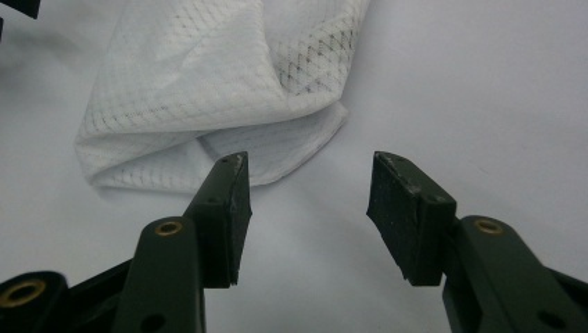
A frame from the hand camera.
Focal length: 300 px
What's the distance from my viewpoint to the spot at pixel (334, 165)? Roughly is fine.
0.16 metres
What's the distance from my viewpoint to the spot at pixel (314, 226)? Roughly is fine.
0.15 metres
What's the distance from my viewpoint to the spot at pixel (440, 243)? Roughly is fine.
0.08 metres
What's the distance from my viewpoint to the spot at pixel (574, 183)? Roughly is fine.
0.13 metres
What's the distance from my viewpoint to the spot at pixel (230, 165)? Roughly is fine.
0.09 metres
